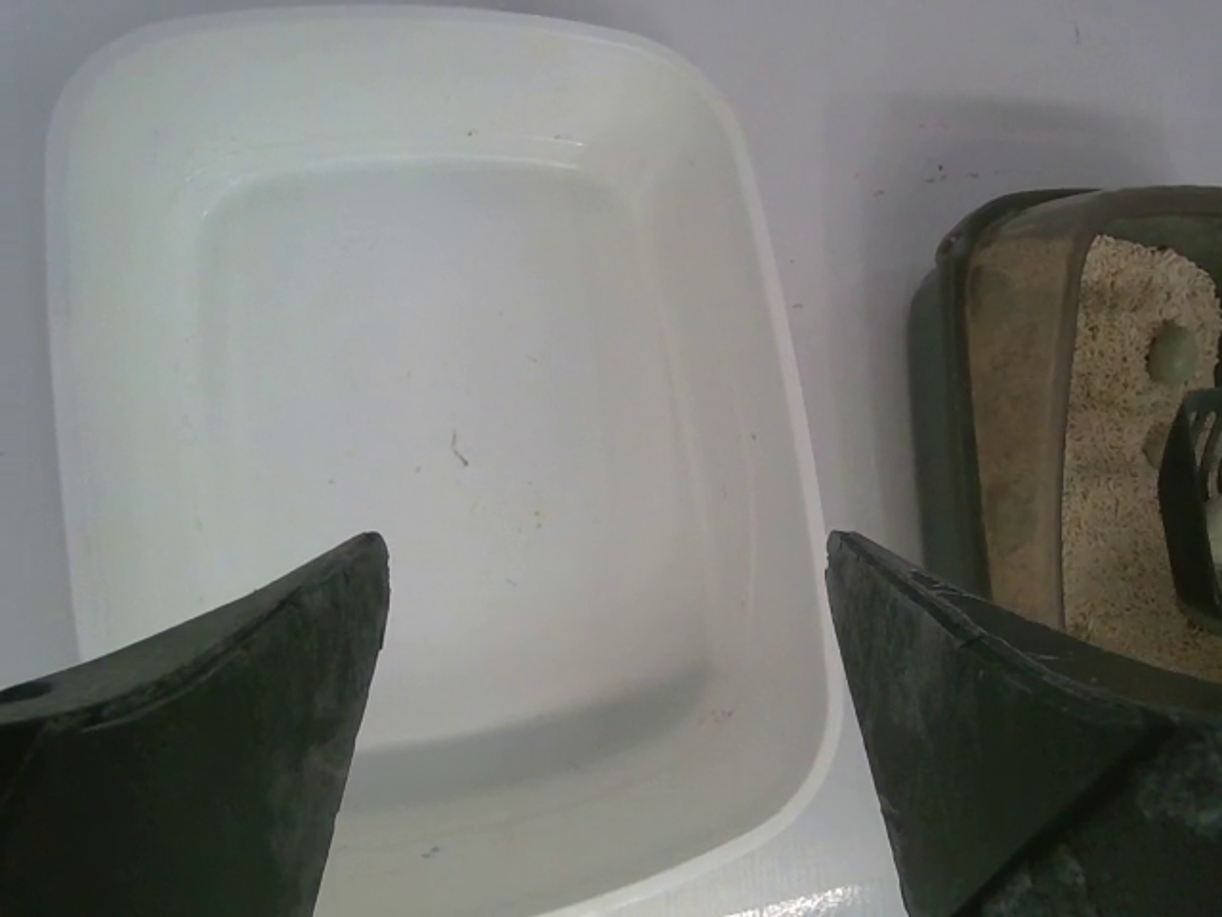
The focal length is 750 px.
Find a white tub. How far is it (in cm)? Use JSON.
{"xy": [774, 383], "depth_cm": 32.9}
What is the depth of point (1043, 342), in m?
0.34
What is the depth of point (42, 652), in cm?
30.3
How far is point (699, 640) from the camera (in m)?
0.38
